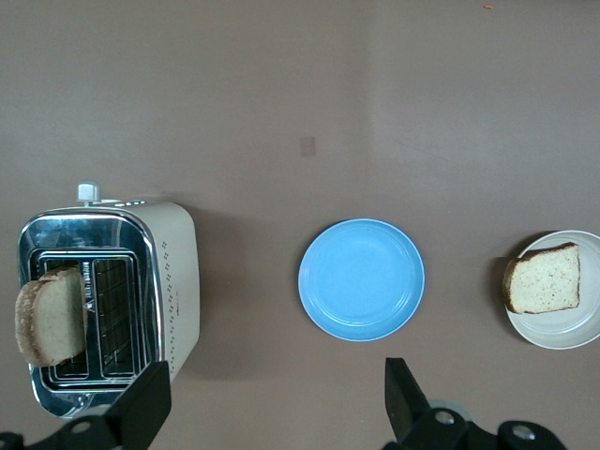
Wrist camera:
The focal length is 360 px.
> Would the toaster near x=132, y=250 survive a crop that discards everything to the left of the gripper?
no
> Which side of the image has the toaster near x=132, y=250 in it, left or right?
left
